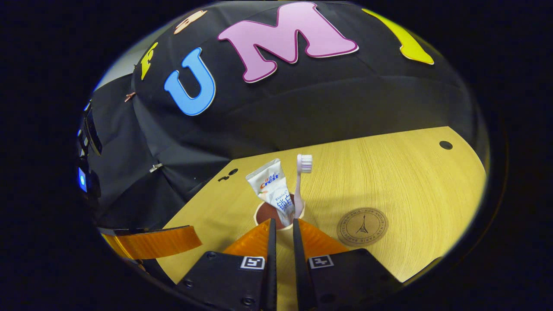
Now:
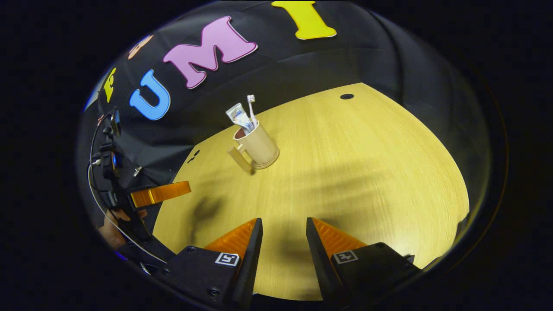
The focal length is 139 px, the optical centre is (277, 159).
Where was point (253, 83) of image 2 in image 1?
[344, 97]
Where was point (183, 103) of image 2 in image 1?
[232, 102]
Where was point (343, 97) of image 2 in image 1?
[442, 145]
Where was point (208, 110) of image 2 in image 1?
[264, 122]
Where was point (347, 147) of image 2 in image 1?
out of view
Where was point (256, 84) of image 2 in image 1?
[347, 100]
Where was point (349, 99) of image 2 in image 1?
[449, 150]
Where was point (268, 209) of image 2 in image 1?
out of view
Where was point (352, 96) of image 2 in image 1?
[451, 146]
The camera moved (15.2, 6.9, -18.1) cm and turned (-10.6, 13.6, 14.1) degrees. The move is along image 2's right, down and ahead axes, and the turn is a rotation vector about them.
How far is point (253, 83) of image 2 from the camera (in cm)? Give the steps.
Match in image 1: (344, 97)
Lens distortion: too large to triangulate
Depth by eye ≈ 49.7 cm
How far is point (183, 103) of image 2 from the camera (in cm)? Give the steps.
Match in image 1: (232, 102)
Lens distortion: too large to triangulate
Depth by eye ≈ 51.8 cm
